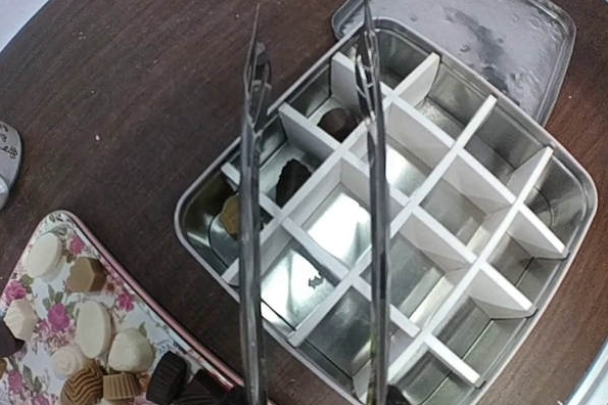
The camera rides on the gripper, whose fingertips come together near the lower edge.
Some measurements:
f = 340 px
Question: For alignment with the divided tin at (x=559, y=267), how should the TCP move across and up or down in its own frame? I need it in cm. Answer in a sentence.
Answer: In the plane perpendicular to the gripper's axis, the tool must move to align with the divided tin by 13.7 cm right and 0.0 cm up.

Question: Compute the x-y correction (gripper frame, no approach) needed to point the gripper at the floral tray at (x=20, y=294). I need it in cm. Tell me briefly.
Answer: It's 24.7 cm left and 5.7 cm down.

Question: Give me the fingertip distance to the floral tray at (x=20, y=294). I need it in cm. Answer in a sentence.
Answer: Distance from the claw tips to the floral tray is estimated at 27.5 cm.

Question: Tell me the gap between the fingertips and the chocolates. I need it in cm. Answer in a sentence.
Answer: From the end effector fingertips to the chocolates it is 17.8 cm.

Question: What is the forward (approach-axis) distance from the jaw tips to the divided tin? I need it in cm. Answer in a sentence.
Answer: Depth-wise, along the approach, the divided tin lies in front of the fingers by 7.1 cm.

